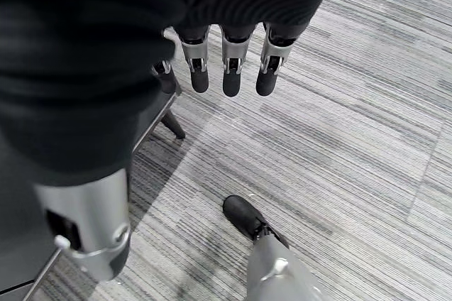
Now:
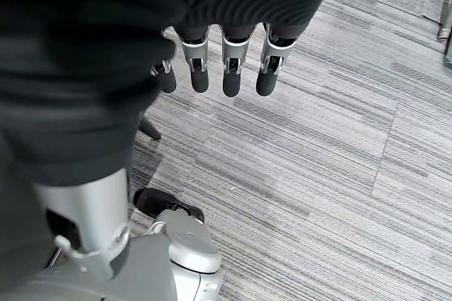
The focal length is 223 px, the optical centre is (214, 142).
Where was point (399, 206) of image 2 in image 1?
[439, 238]
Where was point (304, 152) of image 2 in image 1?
[331, 166]
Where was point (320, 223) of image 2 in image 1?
[344, 245]
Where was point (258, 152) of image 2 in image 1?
[281, 161]
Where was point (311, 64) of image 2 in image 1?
[346, 75]
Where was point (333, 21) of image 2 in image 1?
[373, 34]
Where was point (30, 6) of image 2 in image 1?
on the gripper
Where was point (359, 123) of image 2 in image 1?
[397, 141]
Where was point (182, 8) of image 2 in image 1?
on the gripper
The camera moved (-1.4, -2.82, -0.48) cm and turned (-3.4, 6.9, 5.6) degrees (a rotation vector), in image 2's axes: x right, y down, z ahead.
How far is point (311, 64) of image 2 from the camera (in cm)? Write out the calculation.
Same point in image 1: (346, 75)
Lens distortion: small
Corrected for the turn = (346, 75) rotated by (3.4, -6.9, -5.6) degrees = (307, 54)
Parallax in y = 54 - 64 = -10 px
Pixels from centre = 54 - 142 = -88 px
Depth = (focal length · move down - pixels from centre · move ahead) / parallax = (223 · (-2.82) - (-88) · (-0.48)) / (-10) = (-628.86 - 42.24) / (-10) = -671.1 / (-10) = 67.1 cm
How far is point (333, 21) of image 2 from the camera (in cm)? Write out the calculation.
Same point in image 1: (373, 34)
Lens distortion: small
Corrected for the turn = (373, 34) rotated by (3.4, -6.9, -5.6) degrees = (329, 12)
Parallax in y = 12 - 21 = -9 px, too small to triangulate
Depth by eye ≈ 70.7 cm
